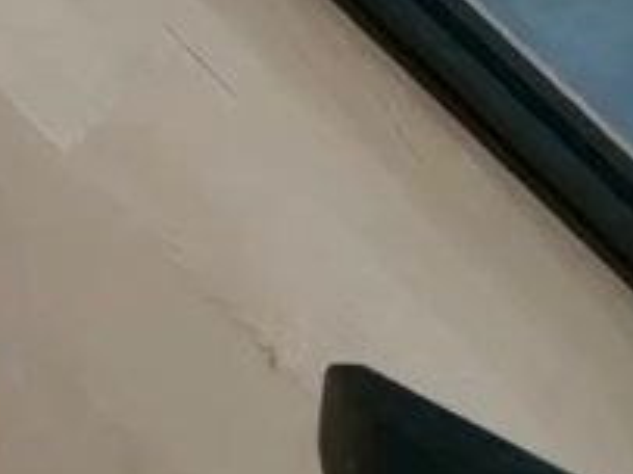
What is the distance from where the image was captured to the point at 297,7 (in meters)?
0.350

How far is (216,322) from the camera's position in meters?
0.315

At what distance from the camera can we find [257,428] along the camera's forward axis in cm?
31.2

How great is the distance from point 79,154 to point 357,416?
0.230m

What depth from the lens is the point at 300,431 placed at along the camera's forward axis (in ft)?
1.037

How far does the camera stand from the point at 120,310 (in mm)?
305

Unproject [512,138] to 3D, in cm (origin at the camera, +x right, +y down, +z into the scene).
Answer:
(6.1, -3.2, 35.4)

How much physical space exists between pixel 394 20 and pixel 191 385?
0.452 ft

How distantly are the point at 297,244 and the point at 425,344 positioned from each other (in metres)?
0.051

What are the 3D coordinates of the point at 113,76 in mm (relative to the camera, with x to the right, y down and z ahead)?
(-65, -52, 322)

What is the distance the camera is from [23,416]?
0.288m

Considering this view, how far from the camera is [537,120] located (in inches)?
13.80

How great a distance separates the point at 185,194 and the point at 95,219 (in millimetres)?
30

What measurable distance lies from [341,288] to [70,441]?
0.099 m

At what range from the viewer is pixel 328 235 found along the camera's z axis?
334 mm

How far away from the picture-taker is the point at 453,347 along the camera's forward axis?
33.9cm

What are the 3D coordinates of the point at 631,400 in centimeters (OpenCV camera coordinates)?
(9.7, 5.3, 35.6)
